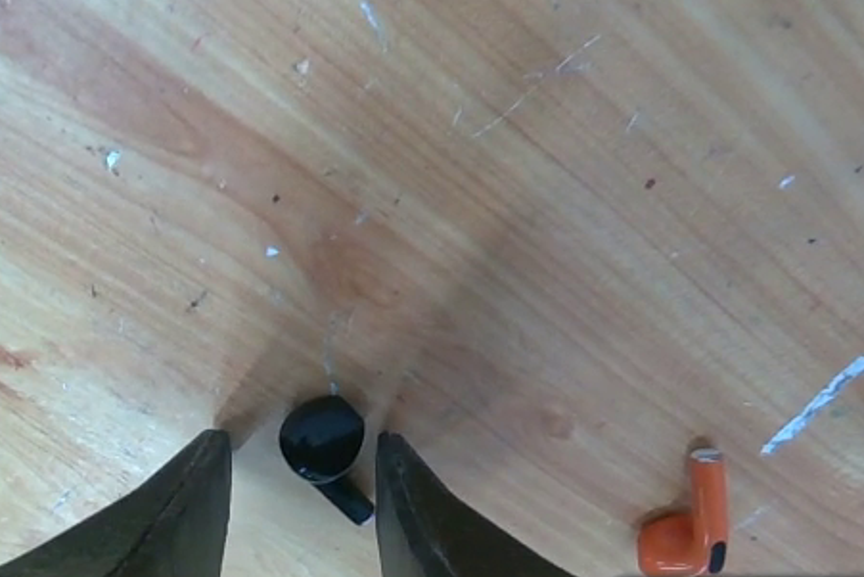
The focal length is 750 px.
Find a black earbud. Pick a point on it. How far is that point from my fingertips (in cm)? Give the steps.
Where the fingertips would meet: pixel (301, 453), depth ≈ 14.9 cm
Black earbud: pixel (324, 428), depth ≈ 14.4 cm
Ahead = object depth - fingertip depth = 14.4 - 14.9 = -0.5 cm
Right of the fingertips ≈ 0.5 cm
Down from the fingertips ≈ -0.5 cm
Total distance = √(ahead² + right² + down²) = √((-0.5)² + 0.5² + (-0.5)²) = 0.9 cm
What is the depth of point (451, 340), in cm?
13.5
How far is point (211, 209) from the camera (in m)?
0.122
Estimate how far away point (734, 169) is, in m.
0.114
